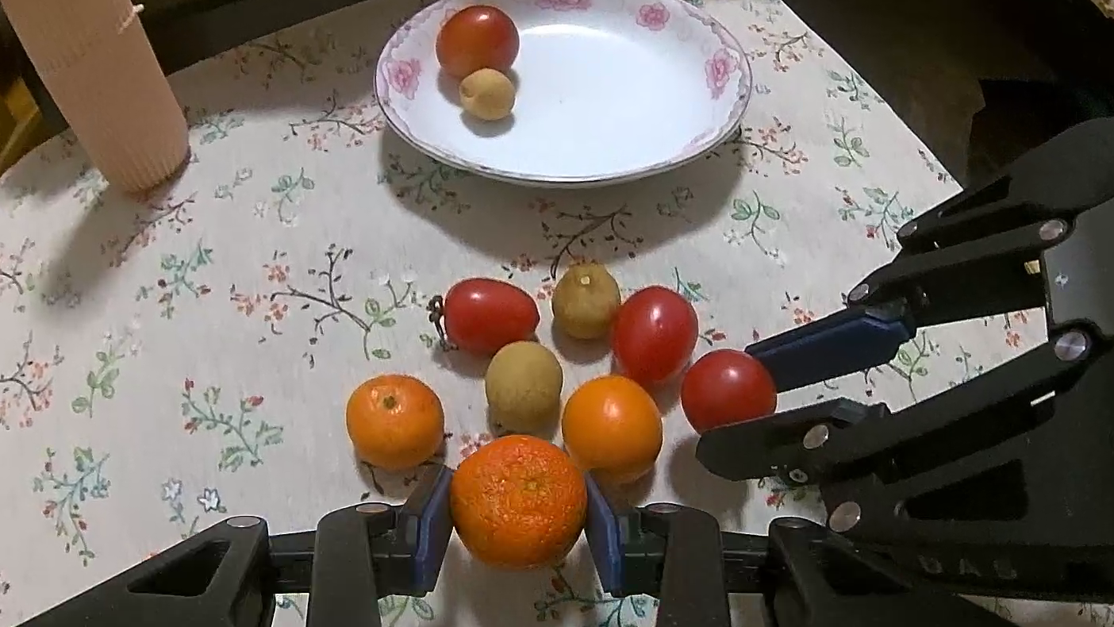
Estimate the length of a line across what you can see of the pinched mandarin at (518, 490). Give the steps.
Actual size ≈ 3.2 cm
Endpoints: (518, 435), (518, 569)
Apparent size = 569 - 435 = 134 px
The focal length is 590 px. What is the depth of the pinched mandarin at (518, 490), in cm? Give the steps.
Depth = focal length × actual size / apparent size = 590 × 3.2 / 134 = 14.1 cm
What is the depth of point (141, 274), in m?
0.240
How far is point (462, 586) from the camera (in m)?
0.174
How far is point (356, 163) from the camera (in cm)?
27.0
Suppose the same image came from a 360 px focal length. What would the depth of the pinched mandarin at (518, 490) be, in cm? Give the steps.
Depth = focal length × actual size / apparent size = 360 × 3.2 / 134 = 8.6 cm
